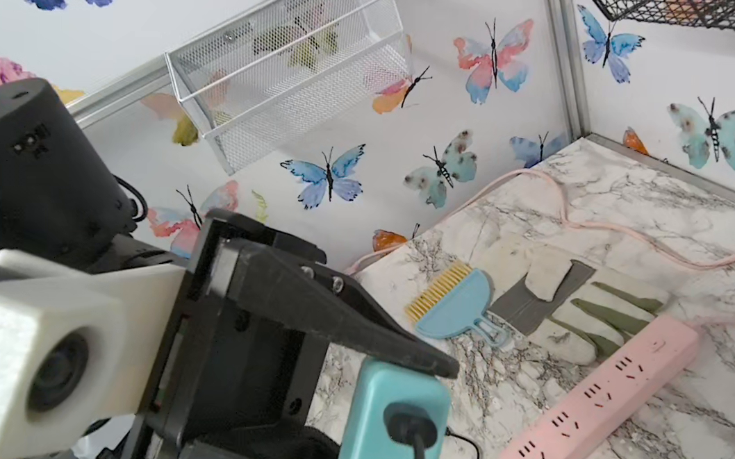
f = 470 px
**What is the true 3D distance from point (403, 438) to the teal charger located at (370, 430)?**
around 0.9 cm

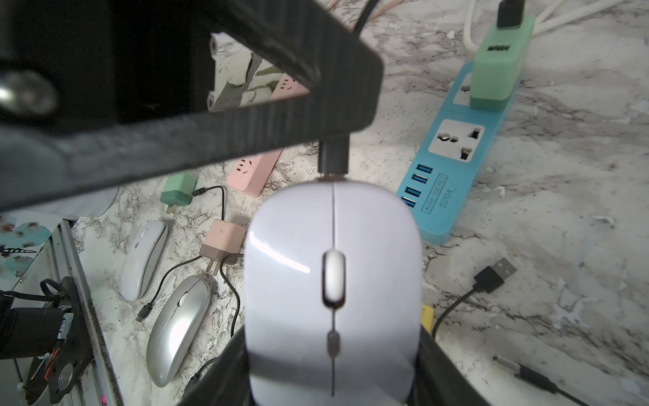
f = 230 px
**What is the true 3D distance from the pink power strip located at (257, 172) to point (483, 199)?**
around 24.5 cm

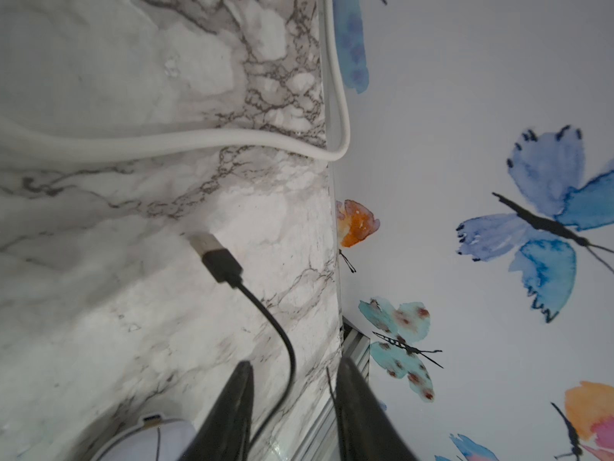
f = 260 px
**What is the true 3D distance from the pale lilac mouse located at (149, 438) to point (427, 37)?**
around 28.8 cm

